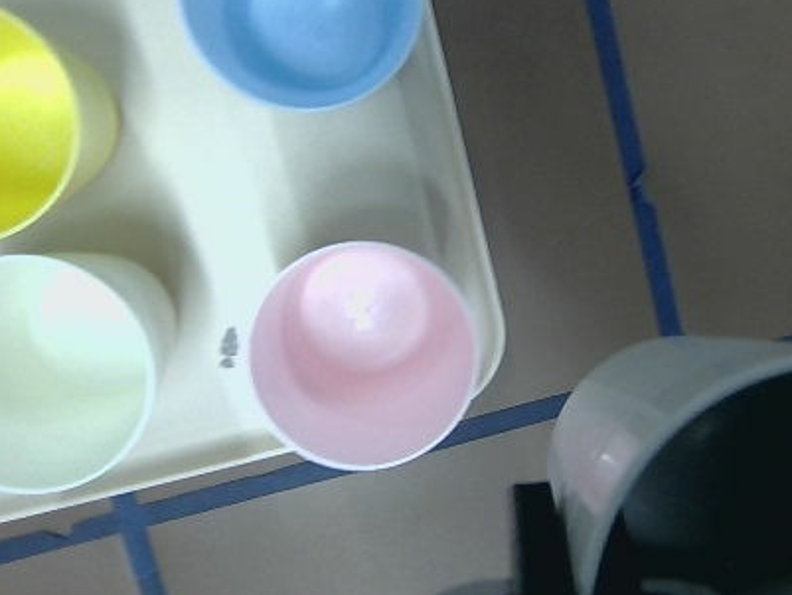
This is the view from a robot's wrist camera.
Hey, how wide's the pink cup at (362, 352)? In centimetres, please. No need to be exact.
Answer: Something like 8 cm.
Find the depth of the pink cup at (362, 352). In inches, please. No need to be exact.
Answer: That's 14 in.
